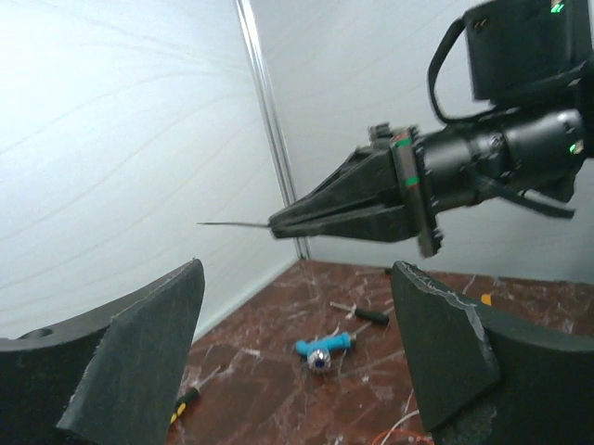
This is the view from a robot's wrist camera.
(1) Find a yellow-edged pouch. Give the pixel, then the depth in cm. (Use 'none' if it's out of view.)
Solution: none
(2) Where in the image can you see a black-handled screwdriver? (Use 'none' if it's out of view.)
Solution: (373, 316)
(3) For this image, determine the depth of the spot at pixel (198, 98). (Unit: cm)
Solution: 79.5 cm
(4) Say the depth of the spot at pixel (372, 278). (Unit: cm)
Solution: 84.2 cm
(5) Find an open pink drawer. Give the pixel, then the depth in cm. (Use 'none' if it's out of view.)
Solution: none
